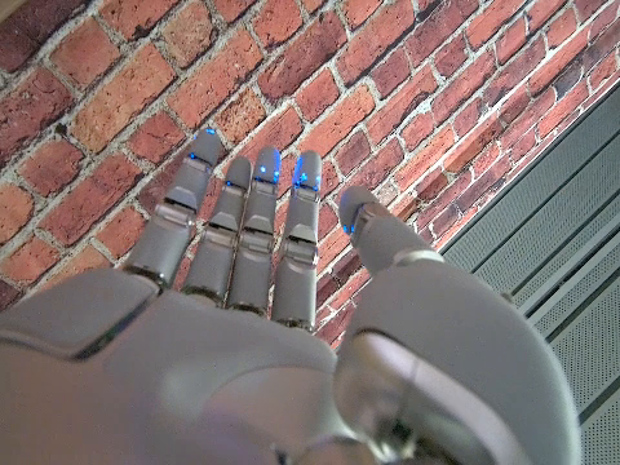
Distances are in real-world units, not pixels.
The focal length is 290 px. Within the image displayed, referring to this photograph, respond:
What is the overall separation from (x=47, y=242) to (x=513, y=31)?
1041 mm

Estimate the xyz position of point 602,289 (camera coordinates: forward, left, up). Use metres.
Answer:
(1.209, -1.121, -0.209)

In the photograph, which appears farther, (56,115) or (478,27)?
(478,27)

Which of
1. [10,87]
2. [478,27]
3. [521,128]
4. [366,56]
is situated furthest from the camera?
[521,128]

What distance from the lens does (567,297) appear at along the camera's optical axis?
1232 millimetres

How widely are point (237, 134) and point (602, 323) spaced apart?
148.6 cm

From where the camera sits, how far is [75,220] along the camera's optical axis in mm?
463

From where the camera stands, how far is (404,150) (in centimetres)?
69.7

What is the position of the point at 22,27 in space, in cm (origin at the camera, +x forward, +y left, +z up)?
(37.5, 40.2, 26.4)

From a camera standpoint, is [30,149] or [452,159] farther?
[452,159]

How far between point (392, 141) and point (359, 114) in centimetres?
10.5

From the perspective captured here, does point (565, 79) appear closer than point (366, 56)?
No

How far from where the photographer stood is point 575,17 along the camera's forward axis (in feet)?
2.542

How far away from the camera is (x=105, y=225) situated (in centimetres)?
48.5

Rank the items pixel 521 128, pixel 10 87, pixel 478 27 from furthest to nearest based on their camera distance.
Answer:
pixel 521 128 → pixel 478 27 → pixel 10 87

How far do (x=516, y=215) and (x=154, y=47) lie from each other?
1388mm

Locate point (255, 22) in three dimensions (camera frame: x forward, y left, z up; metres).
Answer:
(0.493, 0.095, 0.329)

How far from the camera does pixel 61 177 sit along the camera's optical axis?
440mm

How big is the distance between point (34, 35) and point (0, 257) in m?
0.325

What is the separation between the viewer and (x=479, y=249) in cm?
128.7

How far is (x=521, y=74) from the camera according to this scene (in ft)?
2.497

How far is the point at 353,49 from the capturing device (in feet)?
1.886

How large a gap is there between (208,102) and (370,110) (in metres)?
0.331
